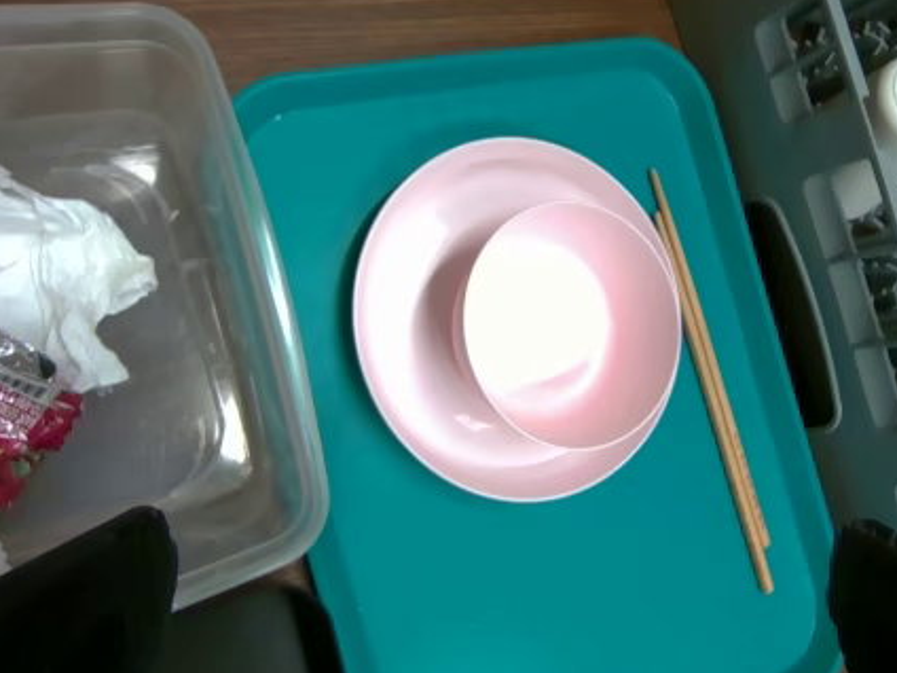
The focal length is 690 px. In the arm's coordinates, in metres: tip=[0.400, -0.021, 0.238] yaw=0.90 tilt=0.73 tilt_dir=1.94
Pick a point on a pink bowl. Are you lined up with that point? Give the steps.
Pink bowl: at (572, 314)
Spot straight below the gripper: (319, 465)
Gap right in the picture ≈ 0.147 m
Gap up in the picture ≈ 0.071 m
Picture right, in the arm's axes = (cos(yaw), sin(yaw)) = (cos(0.90), sin(0.90)) = (0.622, 0.783)
Picture up, in the arm's axes = (-sin(yaw), cos(yaw)) = (-0.783, 0.622)
Move = gap right × picture right + gap up × picture up = 0.147 × (0.622, 0.783) + 0.071 × (-0.783, 0.622) = (0.036, 0.159) m
Target = tip + move = (0.400, -0.021) + (0.036, 0.159) = (0.436, 0.138) m
Distance to move = √(0.036² + 0.159²) = 0.163 m
Lined up (within 0.02 m)? 0.163 ≥ 0.02, so no
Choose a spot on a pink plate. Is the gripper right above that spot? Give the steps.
Pink plate: at (506, 174)
Spot straight below the gripper: (319, 465)
Gap right in the picture ≈ 0.105 m
Gap up in the picture ≈ 0.142 m
Picture right, in the arm's axes = (cos(yaw), sin(yaw)) = (cos(0.90), sin(0.90)) = (0.622, 0.783)
Picture up, in the arm's axes = (-sin(yaw), cos(yaw)) = (-0.783, 0.622)
Move = gap right × picture right + gap up × picture up = 0.105 × (0.622, 0.783) + 0.142 × (-0.783, 0.622) = (-0.046, 0.171) m
Target = tip + move = (0.400, -0.021) + (-0.046, 0.171) = (0.354, 0.150) m
Distance to move = √((-0.046)² + 0.171²) = 0.177 m
Lined up (within 0.02 m)? 0.177 ≥ 0.02, so no
